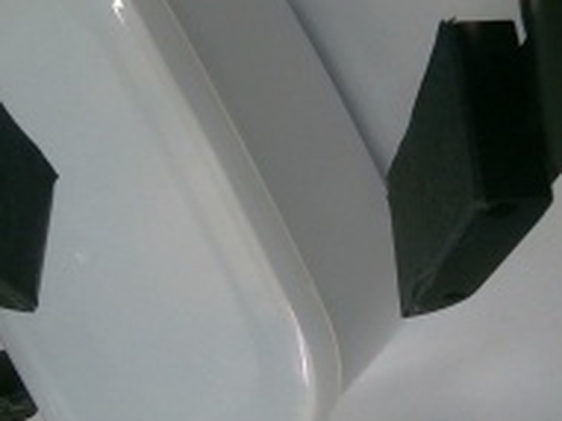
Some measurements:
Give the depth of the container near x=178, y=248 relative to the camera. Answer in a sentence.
It's about 0.134 m away.
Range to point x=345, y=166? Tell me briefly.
Roughly 0.159 m.
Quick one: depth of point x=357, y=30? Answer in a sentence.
That's 0.166 m.
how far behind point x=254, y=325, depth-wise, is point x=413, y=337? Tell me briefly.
by 0.057 m
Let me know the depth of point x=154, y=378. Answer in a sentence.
It's about 0.153 m away.
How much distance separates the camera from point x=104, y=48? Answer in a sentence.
Point x=104, y=48 sits about 0.130 m away.
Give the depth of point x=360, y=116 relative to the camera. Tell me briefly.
Roughly 0.173 m.
